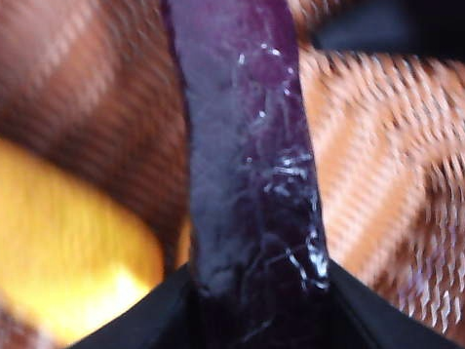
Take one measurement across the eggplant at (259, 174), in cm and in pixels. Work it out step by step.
Actual span ≈ 2.9 cm
Endpoints: (191, 181), (314, 169)
Span in the image = √((314 − 191)² + (181 − 169)²) = 124 px
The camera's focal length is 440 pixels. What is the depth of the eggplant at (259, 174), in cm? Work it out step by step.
Distance = focal length × actual span ÷ span in the image = 440 × 2.9 ÷ 124 = 10.3 cm
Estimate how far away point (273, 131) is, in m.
0.102
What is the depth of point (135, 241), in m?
0.189
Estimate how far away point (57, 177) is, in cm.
18.3
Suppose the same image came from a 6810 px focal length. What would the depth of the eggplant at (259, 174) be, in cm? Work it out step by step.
Distance = focal length × actual span ÷ span in the image = 6810 × 2.9 ÷ 124 = 159.3 cm
